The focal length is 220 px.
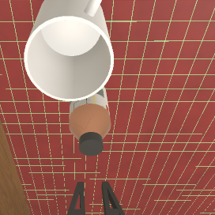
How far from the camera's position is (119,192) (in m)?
0.57

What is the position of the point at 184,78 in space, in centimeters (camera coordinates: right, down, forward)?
(11.8, -4.2, 38.0)

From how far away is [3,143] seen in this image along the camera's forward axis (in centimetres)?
156.7

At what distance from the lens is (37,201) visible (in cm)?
57.5

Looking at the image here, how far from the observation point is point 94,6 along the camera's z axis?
209 millimetres

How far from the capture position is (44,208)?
0.60 metres

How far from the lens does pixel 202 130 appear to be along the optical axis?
45.6cm

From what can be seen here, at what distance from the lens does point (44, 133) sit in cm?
42.0

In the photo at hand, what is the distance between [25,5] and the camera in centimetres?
28.7

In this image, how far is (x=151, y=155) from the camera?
49.0cm
